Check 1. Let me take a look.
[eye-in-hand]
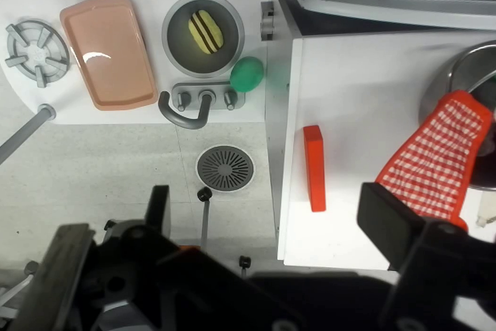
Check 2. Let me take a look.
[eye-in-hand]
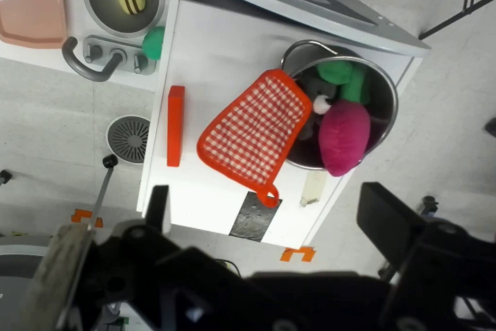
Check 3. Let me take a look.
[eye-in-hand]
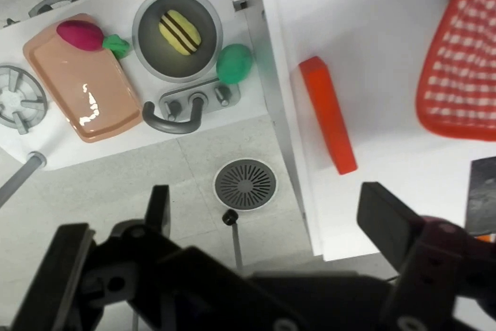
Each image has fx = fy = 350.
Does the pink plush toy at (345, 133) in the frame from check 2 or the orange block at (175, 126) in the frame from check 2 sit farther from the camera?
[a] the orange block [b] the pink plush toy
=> [a]
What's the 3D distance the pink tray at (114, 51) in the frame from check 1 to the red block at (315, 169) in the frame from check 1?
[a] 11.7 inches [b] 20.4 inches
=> [b]
